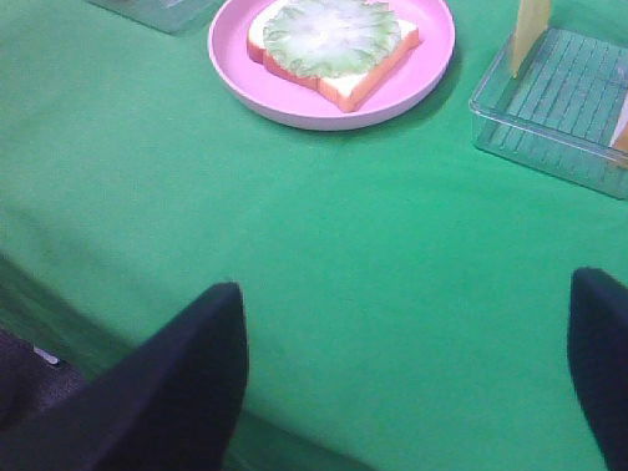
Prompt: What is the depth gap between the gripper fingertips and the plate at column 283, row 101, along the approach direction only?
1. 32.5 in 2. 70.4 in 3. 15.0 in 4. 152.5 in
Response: 3

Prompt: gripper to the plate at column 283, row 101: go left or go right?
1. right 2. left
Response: 2

